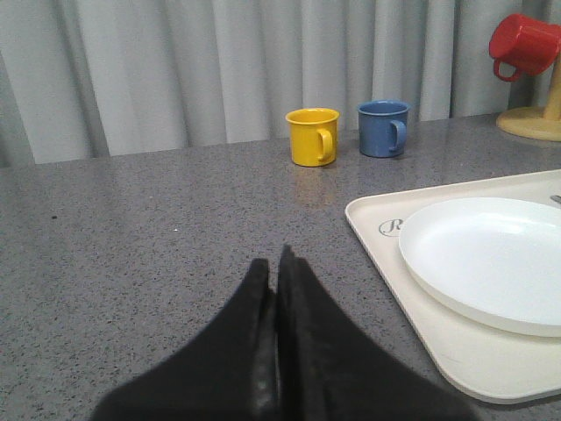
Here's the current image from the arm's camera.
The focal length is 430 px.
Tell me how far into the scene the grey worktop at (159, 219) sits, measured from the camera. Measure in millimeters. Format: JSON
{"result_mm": 510}
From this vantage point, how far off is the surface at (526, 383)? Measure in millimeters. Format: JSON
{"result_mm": 272}
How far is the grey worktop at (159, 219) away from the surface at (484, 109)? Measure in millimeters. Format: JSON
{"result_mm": 617}
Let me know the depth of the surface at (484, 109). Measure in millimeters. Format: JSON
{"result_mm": 793}
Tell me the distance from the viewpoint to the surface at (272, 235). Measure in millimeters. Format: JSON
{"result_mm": 458}
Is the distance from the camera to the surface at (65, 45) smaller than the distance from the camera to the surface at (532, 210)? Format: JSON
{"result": false}
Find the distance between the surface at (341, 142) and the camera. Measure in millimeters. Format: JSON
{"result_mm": 714}
